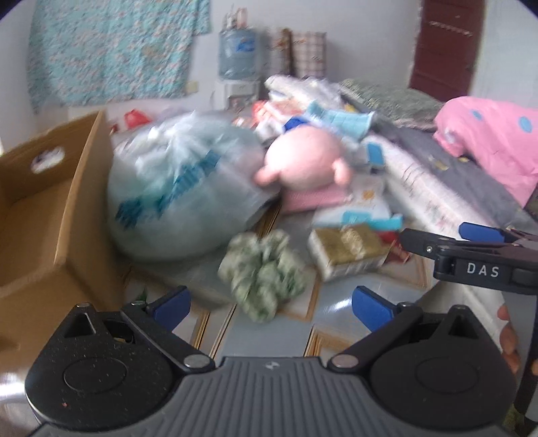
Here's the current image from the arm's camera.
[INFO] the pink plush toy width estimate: 8.7 cm
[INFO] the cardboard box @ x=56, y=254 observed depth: 10.6 cm
